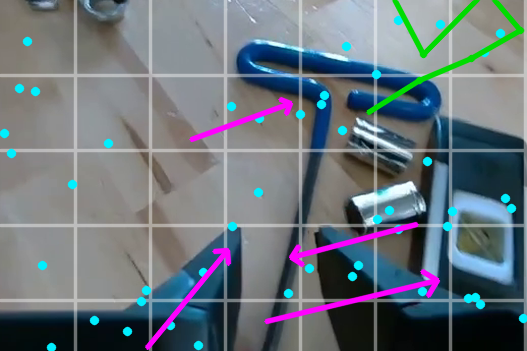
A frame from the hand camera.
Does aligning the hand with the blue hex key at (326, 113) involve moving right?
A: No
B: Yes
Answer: B: Yes
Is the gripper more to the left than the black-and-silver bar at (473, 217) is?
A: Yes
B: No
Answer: A: Yes
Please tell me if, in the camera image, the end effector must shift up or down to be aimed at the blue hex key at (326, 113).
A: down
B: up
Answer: B: up
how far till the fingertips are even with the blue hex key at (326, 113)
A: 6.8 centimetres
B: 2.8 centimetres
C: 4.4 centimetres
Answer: A: 6.8 centimetres
